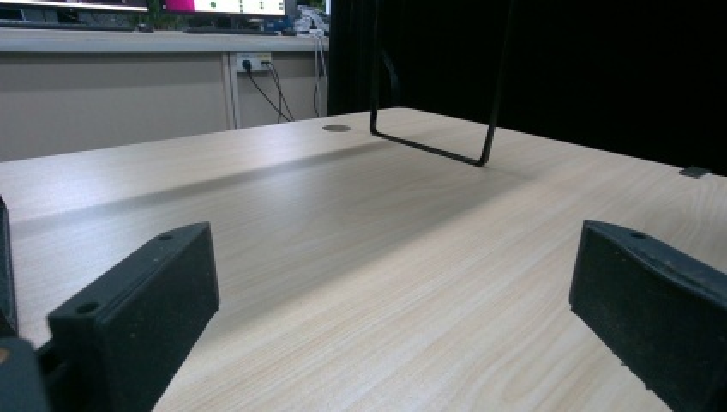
What distance is there between the shelf leg at pixel [434, 146] and pixel [559, 184] in centimetres? No need to be exact. Leave out the unit. -> 18
What distance is there between pixel [292, 383] and pixel [316, 205] in centimetres? No need to be exact. Leave out the unit. -> 20
What distance is there between pixel [167, 169] and pixel [599, 182] in centimetres? No need to be exact. Leave out the unit. -> 50
What distance is there between pixel [331, 170] and pixel [50, 79] in centimetres? No need to be exact. Leave out the unit. -> 139
